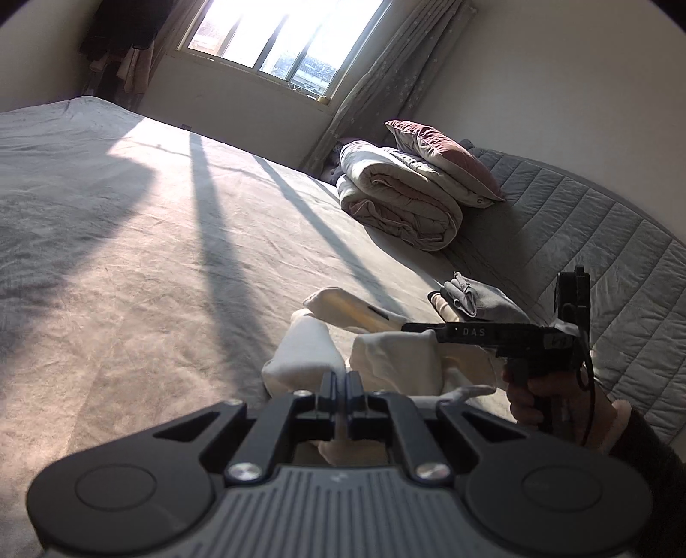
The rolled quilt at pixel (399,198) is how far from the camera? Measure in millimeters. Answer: Maybe 1143 millimeters.
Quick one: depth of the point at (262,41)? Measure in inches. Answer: The camera is 73.3 inches from the point at (262,41).
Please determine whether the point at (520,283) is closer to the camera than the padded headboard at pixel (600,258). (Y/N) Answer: N
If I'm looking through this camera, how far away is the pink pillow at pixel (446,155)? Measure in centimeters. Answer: 106.0 centimeters.
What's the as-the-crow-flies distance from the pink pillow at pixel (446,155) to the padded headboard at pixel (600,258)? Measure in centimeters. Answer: Best guess: 66.7 centimeters.
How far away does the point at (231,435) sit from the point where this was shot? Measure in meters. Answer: Depth: 0.077 meters.
